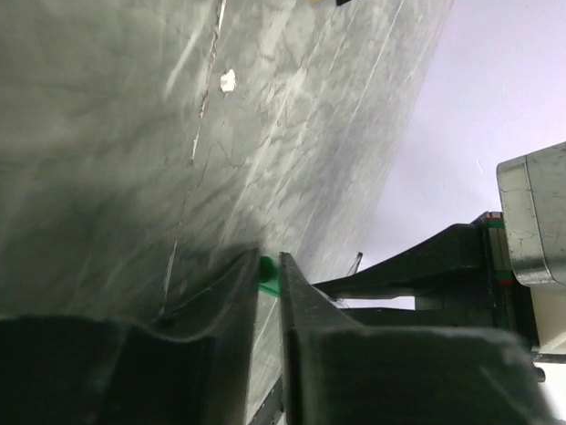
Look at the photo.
- the depth at the spot at pixel 509,247? (in metres) Digits only.
= 0.11
- the depth at the spot at pixel 251,109? (in metres) Digits only.
= 0.11
- the depth at the spot at pixel 482,127? (in metres) Digits only.
= 0.61
- the depth at the spot at pixel 252,50? (in metres) Digits only.
= 0.09
